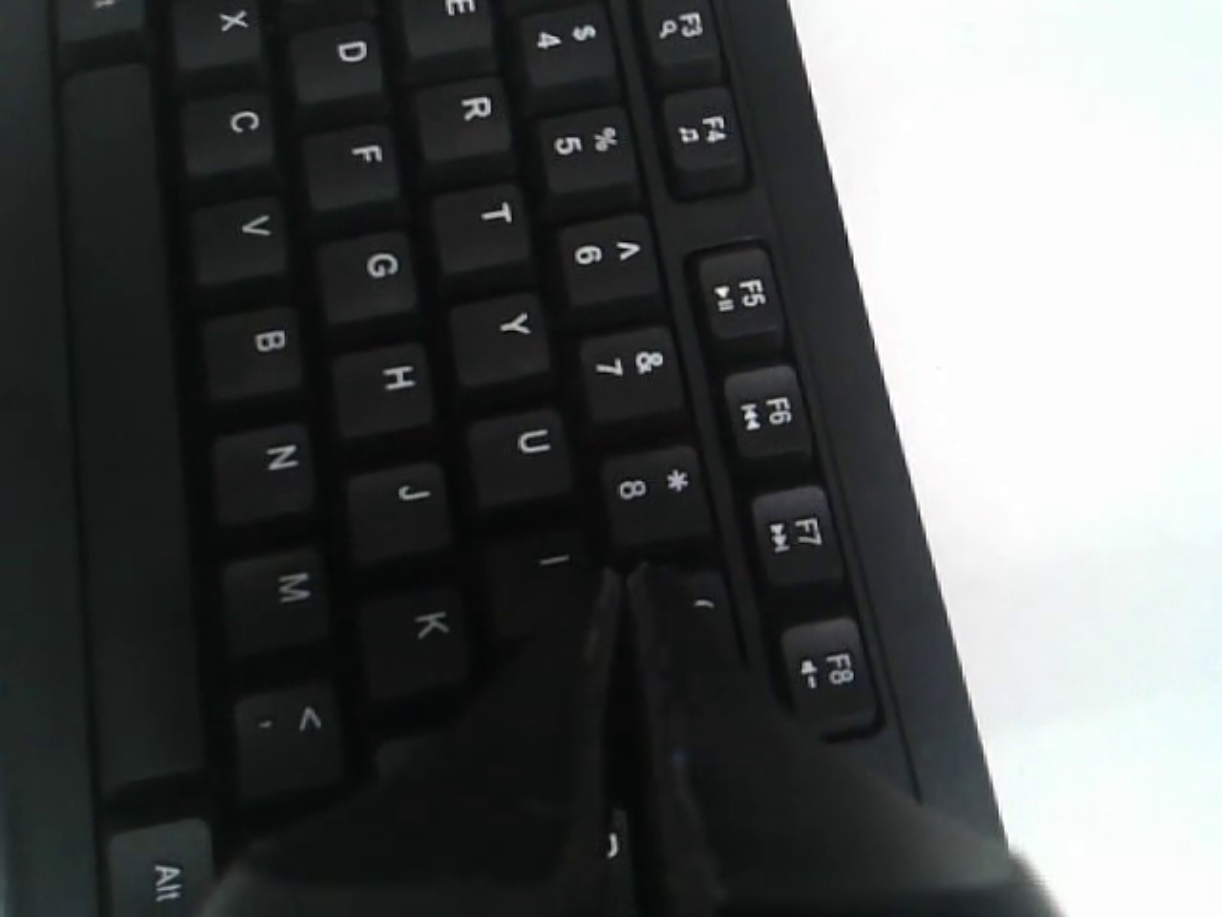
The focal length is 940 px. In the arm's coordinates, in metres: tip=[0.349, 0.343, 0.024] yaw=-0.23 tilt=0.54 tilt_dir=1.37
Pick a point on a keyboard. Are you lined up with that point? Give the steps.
Keyboard: at (384, 287)
Going straight down, the gripper lands at: (619, 675)
Gap right in the picture ≈ -0.038 m
Gap up in the picture ≈ 0.058 m
Picture right, in the arm's axes = (cos(yaw), sin(yaw)) = (cos(-0.23), sin(-0.23)) = (0.974, -0.228)
Picture up, in the arm's axes = (-sin(yaw), cos(yaw)) = (0.228, 0.974)
Move = gap right × picture right + gap up × picture up = -0.038 × (0.974, -0.228) + 0.058 × (0.228, 0.974) = (-0.024, 0.065) m
New position = tip + move = (0.349, 0.343) + (-0.024, 0.065) = (0.325, 0.408) m
Length of the move = √((-0.024)² + 0.065²) = 0.069 m
Lined up (within 0.02 m)? 0.069 ≥ 0.02, so no
